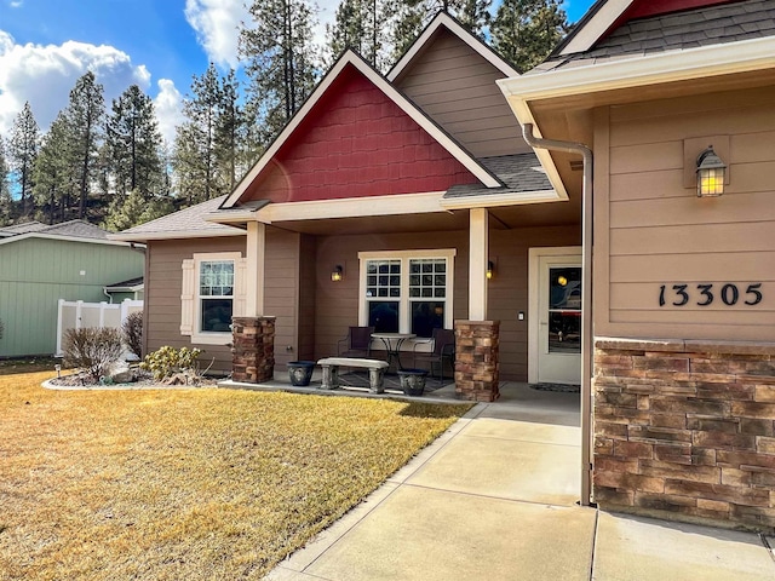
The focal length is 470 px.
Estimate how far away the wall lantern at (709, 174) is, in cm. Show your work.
Edge pixels: (710, 145), (710, 196)
True span ≈ 32.7 cm
Apparent span = 196 − 145 = 51 px
Distance from the camera = focal length × true span / apparent span = 470 × 32.7 / 51 = 301.4 cm
